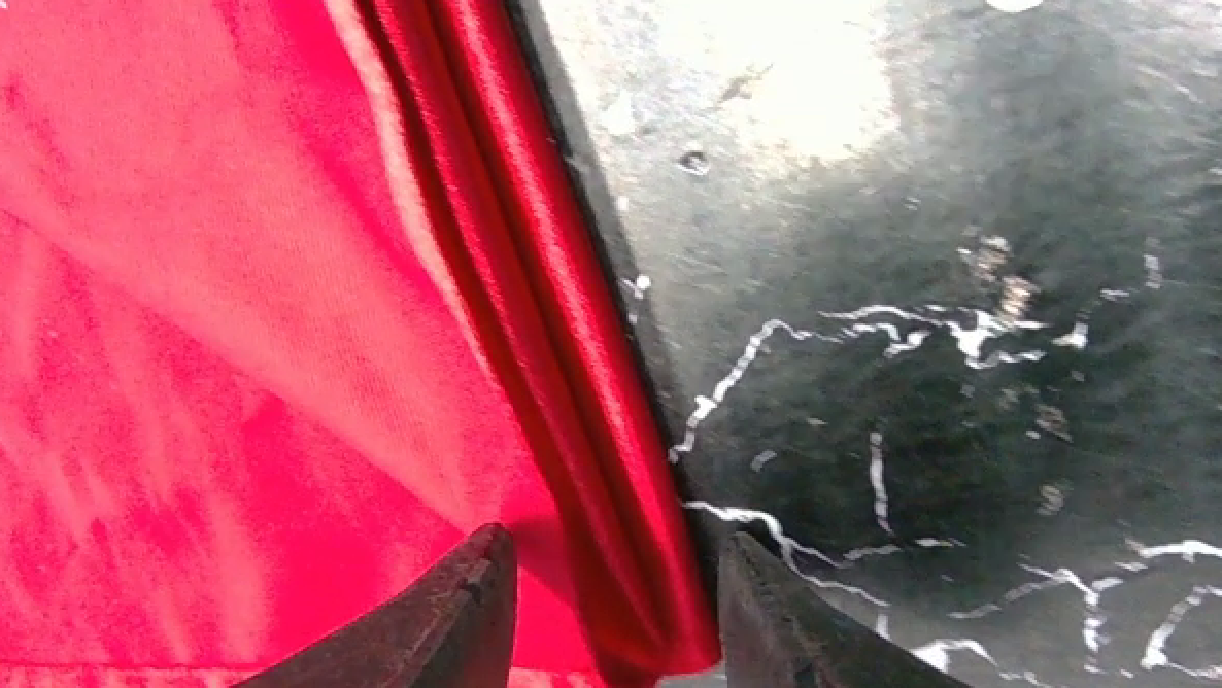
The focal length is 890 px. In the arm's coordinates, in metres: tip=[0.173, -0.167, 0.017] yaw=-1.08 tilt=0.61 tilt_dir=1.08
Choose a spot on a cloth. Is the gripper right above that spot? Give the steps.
Cloth: pixel (192, 293)
Going straight down, the gripper lands at: (614, 546)
Gap right in the image ≈ -0.090 m
Gap up in the image ≈ 0.036 m
Image right, in the arm's axes = (cos(yaw), sin(yaw)) = (cos(-1.08), sin(-1.08)) = (0.471, -0.882)
Image up, in the arm's axes = (-sin(yaw), cos(yaw)) = (0.882, 0.471)
Move = gap right × image right + gap up × image up = -0.090 × (0.471, -0.882) + 0.036 × (0.882, 0.471) = (-0.011, 0.096) m
New position = tip + move = (0.173, -0.167) + (-0.011, 0.096) = (0.162, -0.071) m
Length of the move = √((-0.011)² + 0.096²) = 0.097 m
Lined up (within 0.02 m)? 0.097 ≥ 0.02, so no
